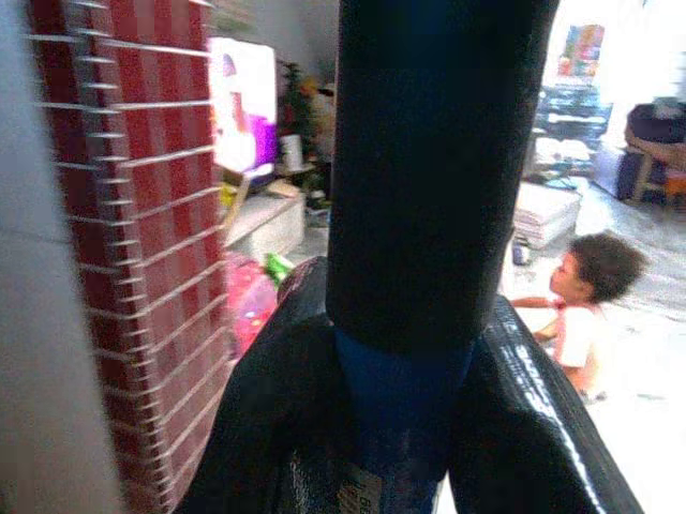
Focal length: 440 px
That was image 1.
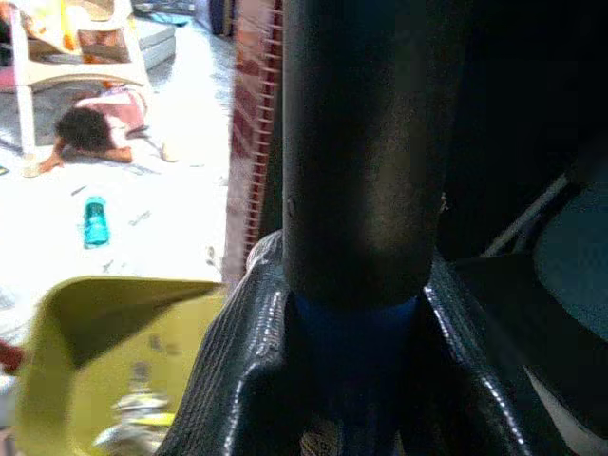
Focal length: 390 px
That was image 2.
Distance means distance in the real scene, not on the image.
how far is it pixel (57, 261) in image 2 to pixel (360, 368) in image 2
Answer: 128.7 cm
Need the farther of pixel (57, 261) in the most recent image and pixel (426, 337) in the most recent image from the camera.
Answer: pixel (57, 261) in the most recent image
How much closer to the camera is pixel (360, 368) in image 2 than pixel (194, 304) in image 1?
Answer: 45.2 cm
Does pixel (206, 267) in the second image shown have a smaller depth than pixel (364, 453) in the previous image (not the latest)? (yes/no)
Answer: no
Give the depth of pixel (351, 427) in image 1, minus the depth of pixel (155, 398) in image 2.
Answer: -50.9 cm
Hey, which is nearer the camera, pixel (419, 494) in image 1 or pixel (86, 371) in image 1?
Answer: pixel (419, 494) in image 1
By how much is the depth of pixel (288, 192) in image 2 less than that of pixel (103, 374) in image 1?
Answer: 41.3 cm
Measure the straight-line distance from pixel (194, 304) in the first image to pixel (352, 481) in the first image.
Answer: 48.0 cm
